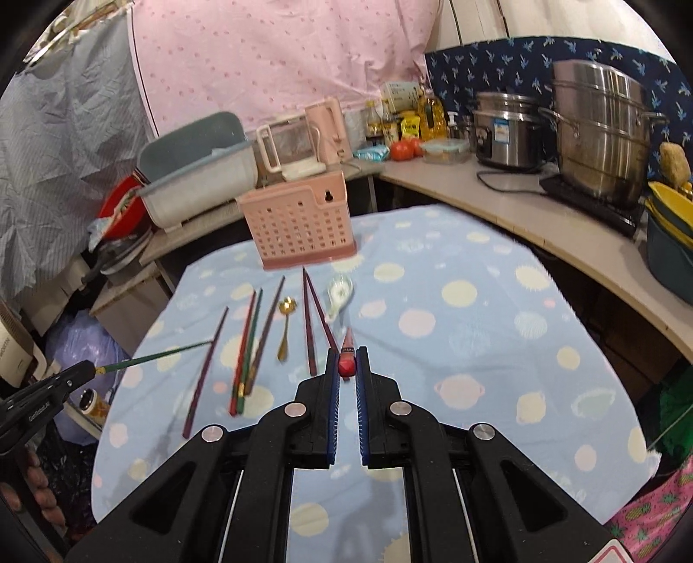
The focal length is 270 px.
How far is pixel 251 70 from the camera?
28.39 inches

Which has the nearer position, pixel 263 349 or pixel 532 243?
pixel 263 349

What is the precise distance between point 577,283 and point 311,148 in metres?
1.01

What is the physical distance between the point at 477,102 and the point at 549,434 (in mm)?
911

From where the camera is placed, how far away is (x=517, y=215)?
0.45 m

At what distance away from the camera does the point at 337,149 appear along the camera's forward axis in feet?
2.90

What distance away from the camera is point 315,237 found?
0.47 metres

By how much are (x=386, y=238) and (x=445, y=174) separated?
37.6 cm

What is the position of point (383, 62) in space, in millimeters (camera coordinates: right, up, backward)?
(162, 1078, -915)

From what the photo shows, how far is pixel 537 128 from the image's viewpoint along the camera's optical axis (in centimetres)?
54.5

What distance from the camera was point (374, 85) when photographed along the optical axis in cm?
100.2

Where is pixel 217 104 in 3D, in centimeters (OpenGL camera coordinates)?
(-49.9, 71.2, -74.6)

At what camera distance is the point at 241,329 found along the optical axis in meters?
0.38

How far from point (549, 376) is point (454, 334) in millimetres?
130

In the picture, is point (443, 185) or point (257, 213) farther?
point (443, 185)

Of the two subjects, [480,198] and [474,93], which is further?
[474,93]

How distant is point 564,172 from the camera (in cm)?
45.4

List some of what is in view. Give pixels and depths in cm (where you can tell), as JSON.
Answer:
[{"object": "red chopstick", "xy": [348, 360]}, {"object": "pink basket", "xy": [299, 230], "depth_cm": 45.7}, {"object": "desk", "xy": [477, 347], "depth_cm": 28.1}]
